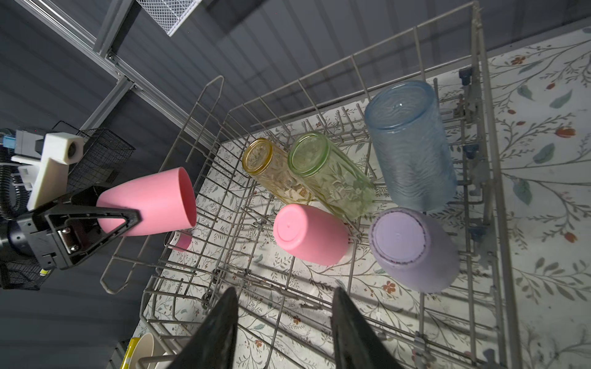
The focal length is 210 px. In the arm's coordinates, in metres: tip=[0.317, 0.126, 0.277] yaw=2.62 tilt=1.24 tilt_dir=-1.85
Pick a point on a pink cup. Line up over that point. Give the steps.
Pink cup: at (153, 197)
Going straight down, the gripper lands at: (396, 337)
Error right in the image ≈ -0.196 m
Error up in the image ≈ 0.131 m
Image right, in the arm's axes = (cos(yaw), sin(yaw)) = (cos(2.62), sin(2.62)) = (-0.867, 0.498)
Image up, in the arm's axes = (-sin(yaw), cos(yaw)) = (-0.498, -0.867)
Move = error right · image right + error up · image up = -0.196 · (-0.867, 0.498) + 0.131 · (-0.498, -0.867) = (0.105, -0.211) m
Goal = tip + move = (0.317, 0.126) + (0.105, -0.211) = (0.422, -0.085) m
Distance to move = √(0.105² + (-0.211)²) = 0.236 m
Already lined up (within 0.02 m)? 0.236 ≥ 0.02, so no
